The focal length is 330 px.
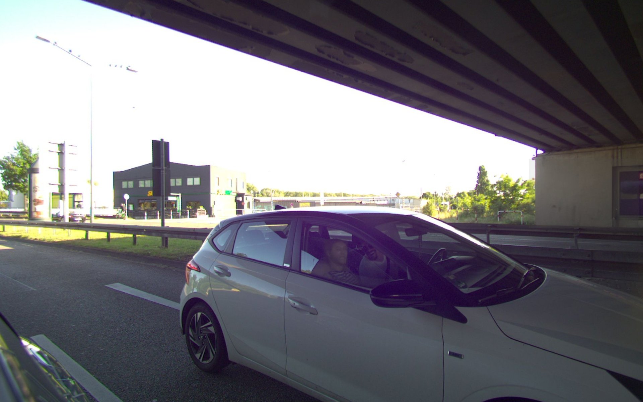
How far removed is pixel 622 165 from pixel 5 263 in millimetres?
27817

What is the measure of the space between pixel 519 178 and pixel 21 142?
6799 centimetres

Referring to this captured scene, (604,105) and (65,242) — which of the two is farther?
(65,242)

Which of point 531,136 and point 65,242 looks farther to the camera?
point 531,136

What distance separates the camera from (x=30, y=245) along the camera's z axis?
570 inches

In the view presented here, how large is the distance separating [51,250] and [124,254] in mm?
4732

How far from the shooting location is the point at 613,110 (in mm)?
15230

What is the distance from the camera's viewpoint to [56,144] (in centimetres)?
2078

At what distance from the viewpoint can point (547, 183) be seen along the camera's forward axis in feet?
68.9

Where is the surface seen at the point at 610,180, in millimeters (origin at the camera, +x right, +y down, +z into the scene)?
(16770, -1071, 19060)

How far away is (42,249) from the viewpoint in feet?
41.8

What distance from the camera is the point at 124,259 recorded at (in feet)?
31.6

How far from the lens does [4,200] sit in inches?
2929

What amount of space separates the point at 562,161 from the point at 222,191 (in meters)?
42.0

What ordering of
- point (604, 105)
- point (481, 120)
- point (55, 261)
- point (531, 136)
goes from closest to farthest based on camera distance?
point (55, 261) < point (604, 105) < point (481, 120) < point (531, 136)

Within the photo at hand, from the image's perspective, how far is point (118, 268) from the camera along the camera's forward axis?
834 centimetres

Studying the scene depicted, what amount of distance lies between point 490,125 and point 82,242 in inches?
704

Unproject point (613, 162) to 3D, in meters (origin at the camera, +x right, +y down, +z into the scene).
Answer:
(16.94, -2.09, 19.05)

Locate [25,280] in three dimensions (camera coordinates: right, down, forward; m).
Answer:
(-6.16, 1.65, 7.06)

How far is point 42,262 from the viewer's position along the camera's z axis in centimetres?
949

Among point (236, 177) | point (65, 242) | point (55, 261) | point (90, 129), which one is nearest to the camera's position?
point (55, 261)

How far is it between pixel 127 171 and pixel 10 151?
44.6 ft
